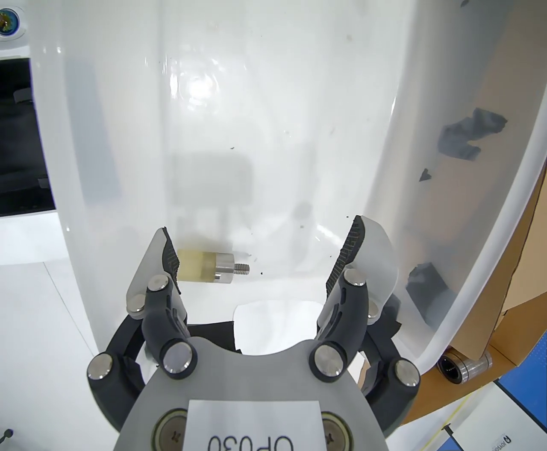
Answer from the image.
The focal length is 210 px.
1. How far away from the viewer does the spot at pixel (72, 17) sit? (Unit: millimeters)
About 106 mm
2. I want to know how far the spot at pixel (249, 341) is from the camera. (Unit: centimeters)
About 23.1 cm
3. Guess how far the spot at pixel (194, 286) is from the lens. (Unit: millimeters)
About 191 mm
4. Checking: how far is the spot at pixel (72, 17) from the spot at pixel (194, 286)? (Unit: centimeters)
About 20.3 cm
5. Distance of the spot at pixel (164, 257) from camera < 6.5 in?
Yes
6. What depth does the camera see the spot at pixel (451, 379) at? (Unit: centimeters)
About 31.1 cm
